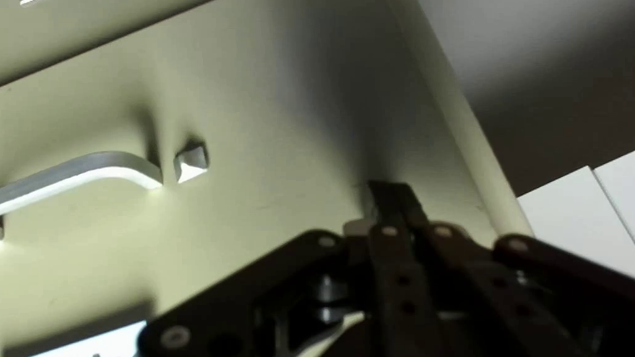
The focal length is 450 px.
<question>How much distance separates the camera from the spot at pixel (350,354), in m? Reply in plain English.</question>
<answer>Somewhere near 0.085 m.</answer>
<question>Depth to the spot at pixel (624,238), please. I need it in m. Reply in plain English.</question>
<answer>Its depth is about 0.702 m.</answer>
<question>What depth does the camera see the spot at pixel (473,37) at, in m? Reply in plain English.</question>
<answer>The camera is 1.120 m from the spot at pixel (473,37).</answer>
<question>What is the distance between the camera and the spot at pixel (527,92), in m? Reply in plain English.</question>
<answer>Estimated at 1.063 m.</answer>
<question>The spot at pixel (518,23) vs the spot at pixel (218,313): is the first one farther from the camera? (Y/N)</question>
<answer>Y.</answer>
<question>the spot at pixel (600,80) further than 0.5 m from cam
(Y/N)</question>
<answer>Y.</answer>
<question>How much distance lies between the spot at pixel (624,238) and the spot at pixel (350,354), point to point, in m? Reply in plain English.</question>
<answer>Approximately 0.767 m.</answer>
